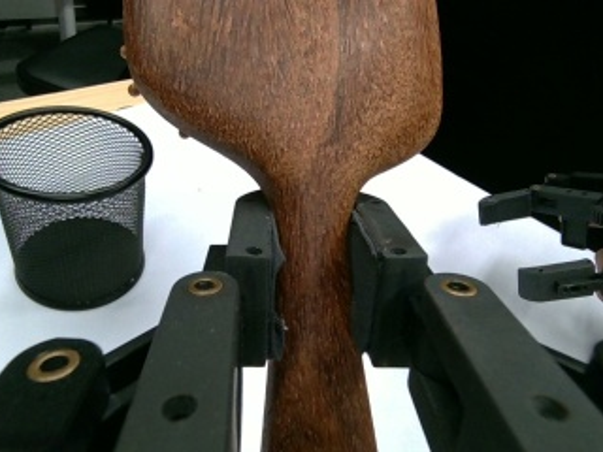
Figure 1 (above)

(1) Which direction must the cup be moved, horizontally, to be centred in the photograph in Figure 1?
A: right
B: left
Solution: A
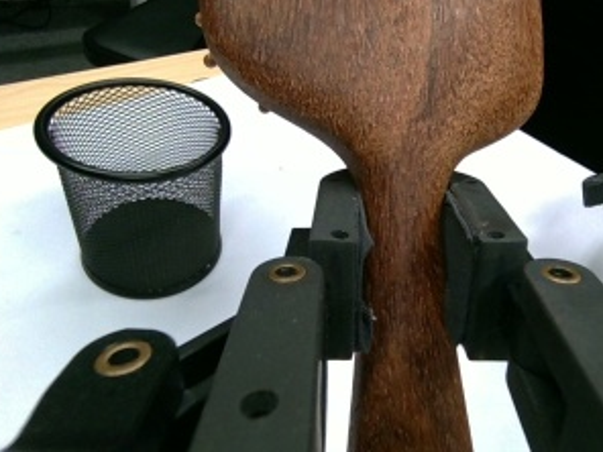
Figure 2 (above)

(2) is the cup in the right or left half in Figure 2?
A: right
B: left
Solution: B
